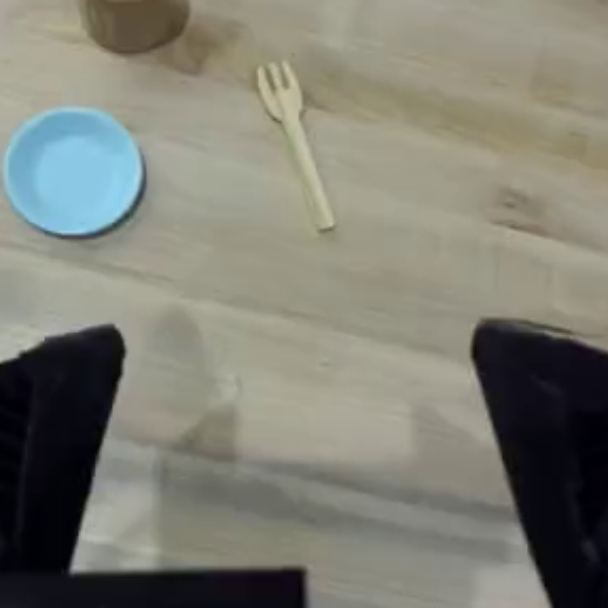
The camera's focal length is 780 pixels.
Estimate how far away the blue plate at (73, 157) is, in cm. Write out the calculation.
Actual size ≈ 7.8 cm
Edge pixels: (5, 172), (142, 172)
Size in the image = 142 - 5 = 137 px
Depth = focal length · actual size / size in the image = 780 · 7.8 / 137 = 44.4 cm
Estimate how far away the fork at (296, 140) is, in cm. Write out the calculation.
Actual size ≈ 11.2 cm
Edge pixels: (271, 64), (326, 229)
Size in the image = √((326 - 271)² + (229 - 64)²) = 174 px
Depth = focal length · actual size / size in the image = 780 · 11.2 / 174 = 50.2 cm
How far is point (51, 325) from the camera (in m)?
0.440
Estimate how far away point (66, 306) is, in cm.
44.4
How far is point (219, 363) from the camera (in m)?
0.448
